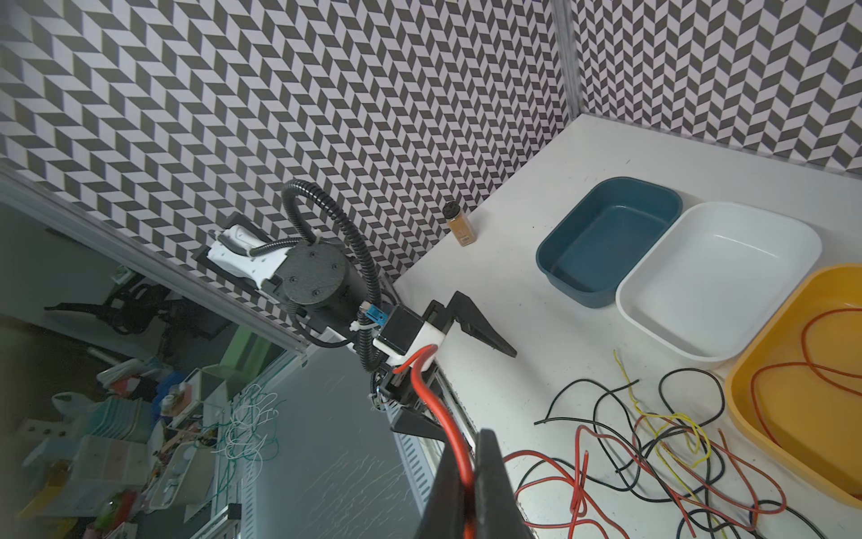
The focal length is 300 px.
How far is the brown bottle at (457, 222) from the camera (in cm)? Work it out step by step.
Actual size ≈ 11.4 cm
Opposite edges: (447, 202), (469, 243)
Apparent size = √((469 − 447)² + (243 − 202)²) = 47 px
Distance = focal length × actual size / apparent size = 300 × 11.4 / 47 = 72.8 cm
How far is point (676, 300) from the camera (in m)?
0.495
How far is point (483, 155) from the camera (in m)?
0.826
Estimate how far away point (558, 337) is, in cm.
54.8
